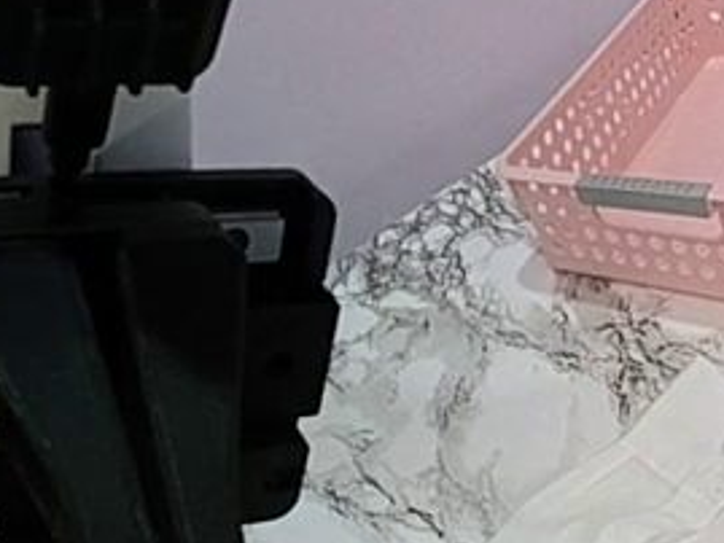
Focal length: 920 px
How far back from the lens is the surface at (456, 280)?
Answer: 61.3 cm.
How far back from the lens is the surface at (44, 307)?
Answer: 11.9 cm.
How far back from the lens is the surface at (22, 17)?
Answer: 11.2 cm.
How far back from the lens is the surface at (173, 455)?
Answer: 11.2 cm.
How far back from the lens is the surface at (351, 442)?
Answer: 52.7 cm.
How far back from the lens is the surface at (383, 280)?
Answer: 65.1 cm.
